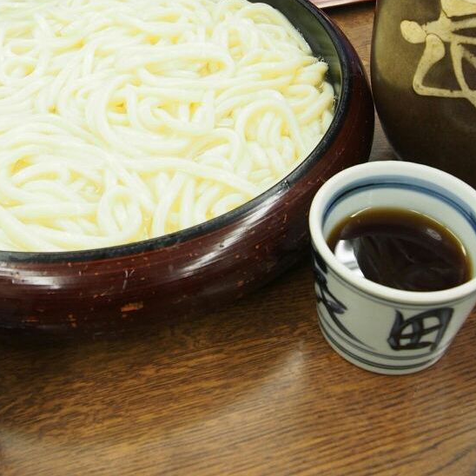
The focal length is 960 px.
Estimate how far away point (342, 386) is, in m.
0.420
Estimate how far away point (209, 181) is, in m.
0.471
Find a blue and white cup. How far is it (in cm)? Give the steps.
Pixel: (386, 308)
Opposite edges: (373, 371), (422, 166)
Apparent size = sqrt((422 - 373)^2 + (371 - 166)^2) = 211 px
True size ≈ 9.0 cm
Depth = focal length * true size / apparent size = 960 * 9.0 / 211 = 40.9 cm
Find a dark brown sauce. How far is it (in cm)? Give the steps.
Pixel: (401, 249)
Opposite edges: (332, 232), (471, 268)
Apparent size = sqrt((471 - 332)^2 + (268 - 232)^2) = 144 px
True size ≈ 6.4 cm
Depth = focal length * true size / apparent size = 960 * 6.4 / 144 = 42.7 cm
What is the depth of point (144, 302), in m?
0.398
